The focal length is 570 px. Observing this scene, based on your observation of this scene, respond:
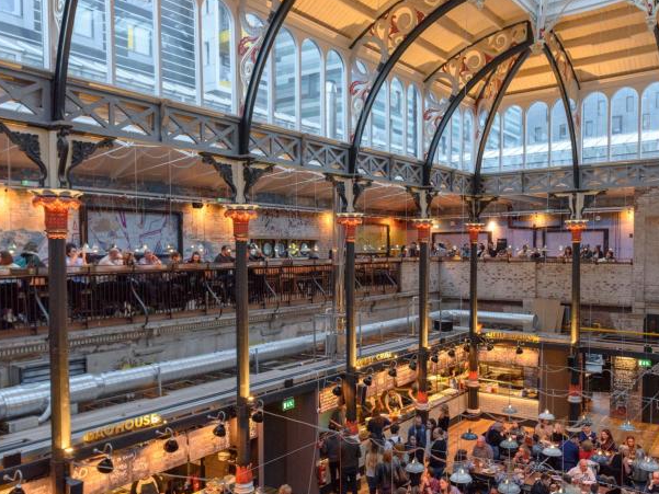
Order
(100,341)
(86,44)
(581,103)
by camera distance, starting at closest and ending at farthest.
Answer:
(86,44), (100,341), (581,103)

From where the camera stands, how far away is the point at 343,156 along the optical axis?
1361cm

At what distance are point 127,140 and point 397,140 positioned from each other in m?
8.63

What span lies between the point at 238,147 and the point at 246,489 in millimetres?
6340

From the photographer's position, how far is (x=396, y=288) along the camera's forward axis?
2070cm

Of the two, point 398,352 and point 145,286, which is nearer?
point 145,286

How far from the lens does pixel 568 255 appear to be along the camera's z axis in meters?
19.9

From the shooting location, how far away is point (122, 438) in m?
8.89

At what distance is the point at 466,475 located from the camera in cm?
884

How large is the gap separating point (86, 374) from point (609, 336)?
1553 centimetres

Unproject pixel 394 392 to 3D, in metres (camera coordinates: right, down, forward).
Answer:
(1.88, 4.19, 15.97)

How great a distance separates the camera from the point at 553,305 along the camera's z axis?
65.1 ft

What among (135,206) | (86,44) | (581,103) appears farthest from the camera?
(581,103)

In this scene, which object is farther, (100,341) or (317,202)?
(317,202)

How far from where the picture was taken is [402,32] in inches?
530

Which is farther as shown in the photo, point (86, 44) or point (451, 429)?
point (451, 429)

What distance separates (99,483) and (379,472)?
473 cm

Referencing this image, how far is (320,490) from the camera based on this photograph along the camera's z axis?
12283 mm

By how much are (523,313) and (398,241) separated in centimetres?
639

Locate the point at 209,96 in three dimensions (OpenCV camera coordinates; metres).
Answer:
(-2.21, -2.83, 11.11)

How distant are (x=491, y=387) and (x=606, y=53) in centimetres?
1087

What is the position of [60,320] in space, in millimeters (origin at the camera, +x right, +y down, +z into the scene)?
(-3670, 1027, 8208)

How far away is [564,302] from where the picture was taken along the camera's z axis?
19.8m
